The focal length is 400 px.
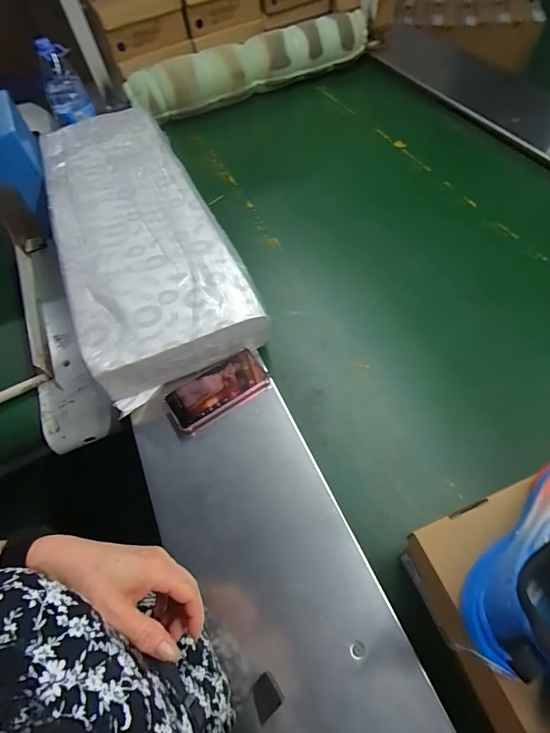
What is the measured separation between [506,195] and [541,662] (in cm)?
108.5

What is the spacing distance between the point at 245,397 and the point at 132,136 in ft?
2.469

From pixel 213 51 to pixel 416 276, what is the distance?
948 millimetres

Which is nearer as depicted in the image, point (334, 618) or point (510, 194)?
point (334, 618)

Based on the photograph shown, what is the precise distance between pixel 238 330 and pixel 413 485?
358 mm

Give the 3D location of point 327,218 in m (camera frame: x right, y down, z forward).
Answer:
(0.117, -0.331, 0.889)

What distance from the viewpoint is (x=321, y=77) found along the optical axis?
1297 millimetres

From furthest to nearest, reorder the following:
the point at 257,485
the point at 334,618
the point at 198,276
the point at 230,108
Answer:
1. the point at 230,108
2. the point at 198,276
3. the point at 257,485
4. the point at 334,618

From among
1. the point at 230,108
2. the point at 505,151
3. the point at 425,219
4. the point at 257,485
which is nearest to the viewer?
the point at 257,485

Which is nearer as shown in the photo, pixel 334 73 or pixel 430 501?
pixel 430 501

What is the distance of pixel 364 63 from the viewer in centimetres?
132.8

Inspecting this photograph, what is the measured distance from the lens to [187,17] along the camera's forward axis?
3.761ft

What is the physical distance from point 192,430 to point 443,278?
0.556 metres

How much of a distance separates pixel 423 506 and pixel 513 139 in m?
0.965

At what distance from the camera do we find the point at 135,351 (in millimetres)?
612

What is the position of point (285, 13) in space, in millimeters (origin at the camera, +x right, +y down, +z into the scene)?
(34, -1156, 1301)

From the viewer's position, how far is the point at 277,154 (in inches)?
53.07

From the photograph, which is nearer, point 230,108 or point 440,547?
point 440,547

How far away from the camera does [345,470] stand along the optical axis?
2.013 feet

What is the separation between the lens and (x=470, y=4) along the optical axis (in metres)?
1.829

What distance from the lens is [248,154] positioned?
1340mm

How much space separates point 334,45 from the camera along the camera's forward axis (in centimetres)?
128.7

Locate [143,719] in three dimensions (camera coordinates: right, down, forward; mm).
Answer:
(-76, 204, 229)
